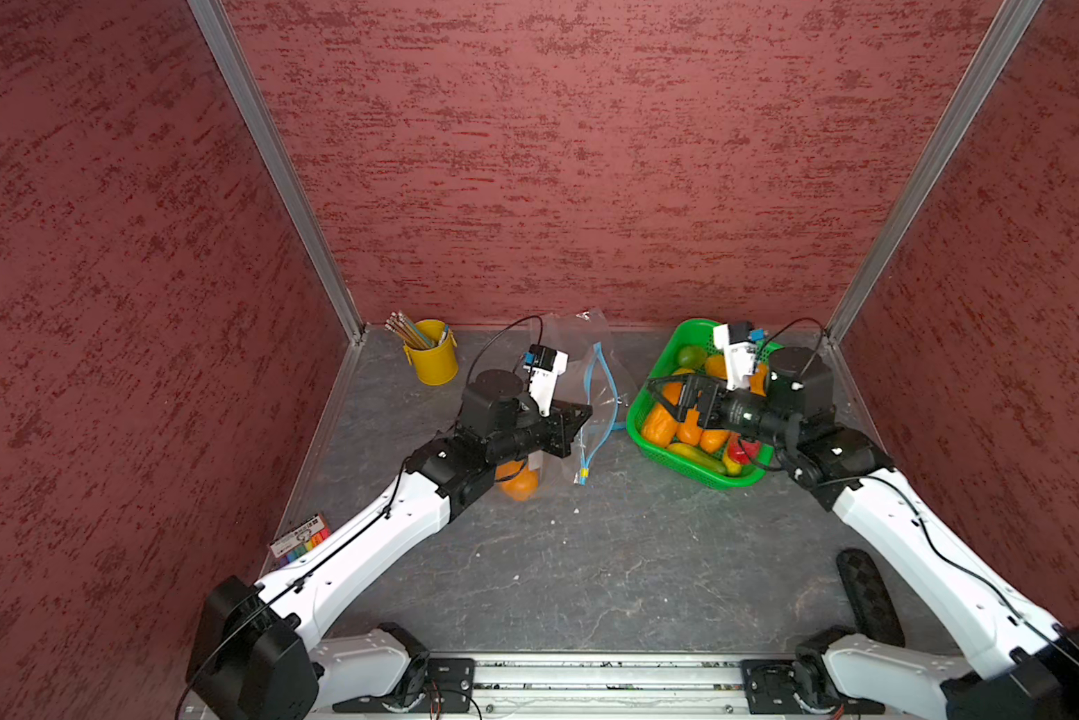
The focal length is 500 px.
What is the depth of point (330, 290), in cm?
114.4
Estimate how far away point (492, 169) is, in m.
0.942
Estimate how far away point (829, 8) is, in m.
0.748
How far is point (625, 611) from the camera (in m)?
0.826
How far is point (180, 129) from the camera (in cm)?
70.2
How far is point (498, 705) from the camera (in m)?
0.746
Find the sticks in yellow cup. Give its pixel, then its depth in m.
(396, 322), 0.998 m
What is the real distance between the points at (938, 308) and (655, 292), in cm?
54.6
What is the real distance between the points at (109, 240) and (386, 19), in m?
0.491
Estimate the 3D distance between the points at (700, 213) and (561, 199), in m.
0.282
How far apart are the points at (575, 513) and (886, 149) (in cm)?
88.0
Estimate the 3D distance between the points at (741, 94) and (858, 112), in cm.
21.3
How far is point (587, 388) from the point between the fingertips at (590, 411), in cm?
3.5
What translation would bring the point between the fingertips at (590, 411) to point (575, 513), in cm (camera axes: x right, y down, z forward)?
-2.1, 20.3, 17.6
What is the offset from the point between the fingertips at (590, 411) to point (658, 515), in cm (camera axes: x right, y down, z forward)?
13.3, 20.6, 17.8
